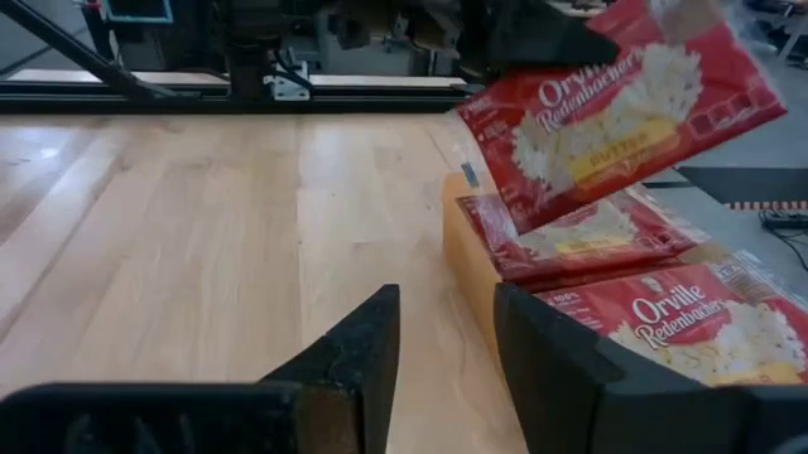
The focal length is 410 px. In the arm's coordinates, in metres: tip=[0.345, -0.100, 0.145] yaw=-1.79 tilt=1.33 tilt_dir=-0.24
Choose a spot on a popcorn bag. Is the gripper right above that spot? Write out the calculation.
Popcorn bag: pixel (578, 130)
Going straight down, the gripper lands: below the picture
Gap right in the picture ≈ 0.101 m
Gap up in the picture ≈ 0.169 m
Picture right, in the arm's axes = (cos(yaw), sin(yaw)) = (cos(-1.79), sin(-1.79)) = (-0.217, -0.976)
Picture up, in the arm's axes = (-sin(yaw), cos(yaw)) = (0.976, -0.217)
Move = gap right · picture right + gap up · picture up = 0.101 · (-0.217, -0.976) + 0.169 · (0.976, -0.217) = (0.143, -0.135) m
Target = tip + move = (0.345, -0.100) + (0.143, -0.135) = (0.488, -0.235) m
Length of the move = √(0.143² + (-0.135)²) = 0.197 m
Lined up (within 0.02 m)? 0.197 ≥ 0.02, so no
